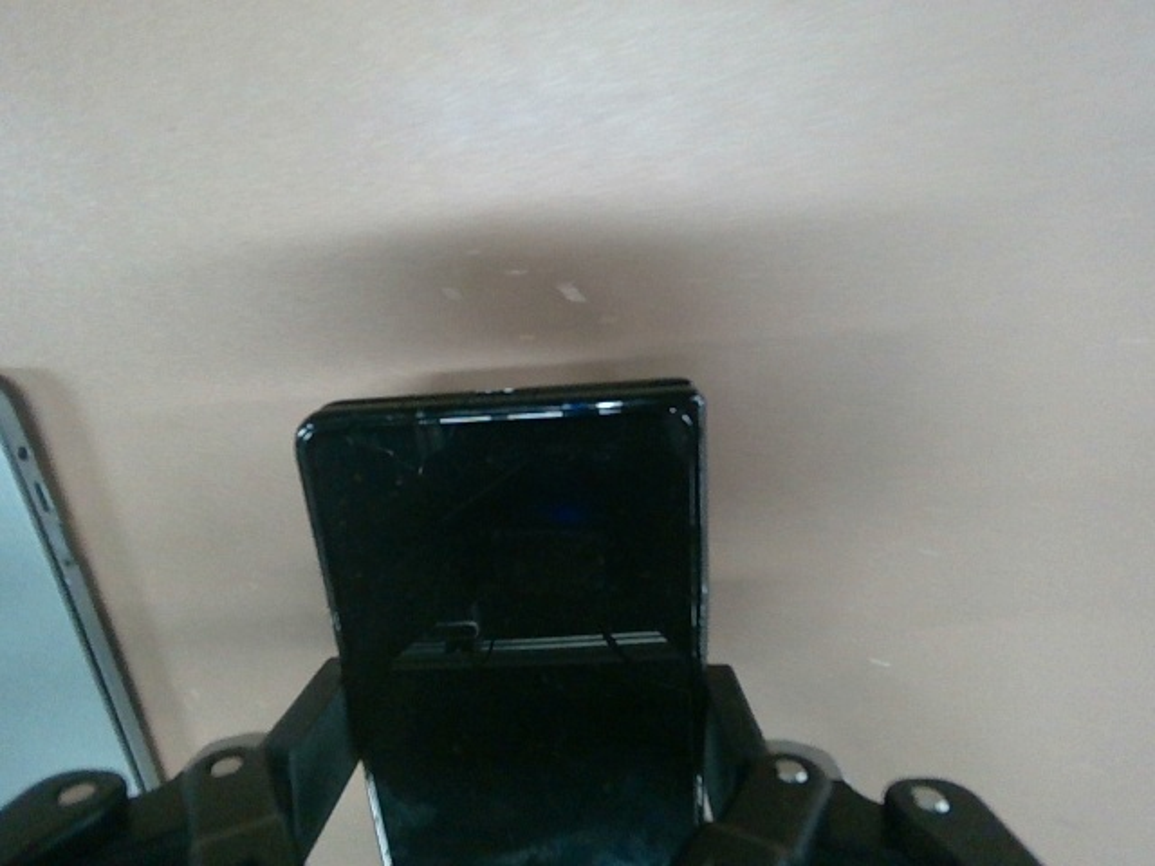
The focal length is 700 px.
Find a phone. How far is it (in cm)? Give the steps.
Pixel: (511, 551)
Opposite edges: (336, 626), (704, 622)
Size in pixels = √((704 - 336)² + (626 - 622)²) = 368 px
Real size ≈ 7.1 cm
Depth = focal length · real size / size in pixels = 700 · 7.1 / 368 = 13.5 cm
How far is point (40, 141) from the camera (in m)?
0.158
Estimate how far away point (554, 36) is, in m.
0.150
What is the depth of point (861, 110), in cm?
15.3
